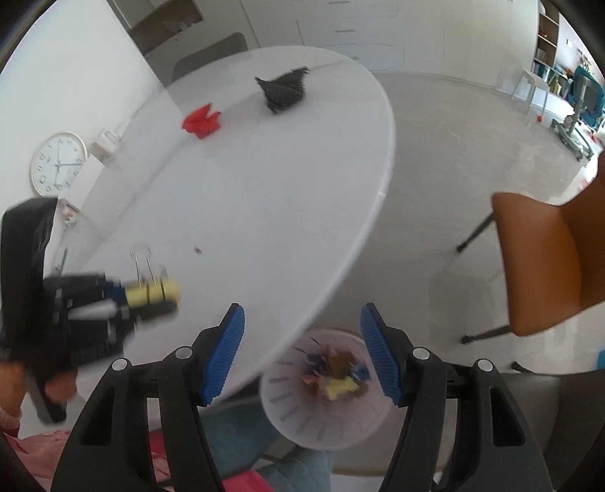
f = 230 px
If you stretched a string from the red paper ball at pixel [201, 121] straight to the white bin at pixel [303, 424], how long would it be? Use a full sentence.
The estimated distance from the white bin at pixel [303, 424] to the red paper ball at pixel [201, 121] is 26.6 inches.
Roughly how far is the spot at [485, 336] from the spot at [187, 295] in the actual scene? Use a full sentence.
A straight line from the spot at [485, 336] to the spot at [187, 295] would be 35.8 inches long.
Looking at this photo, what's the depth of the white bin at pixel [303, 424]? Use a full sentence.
The range from the camera to the white bin at pixel [303, 424] is 16.0 inches.
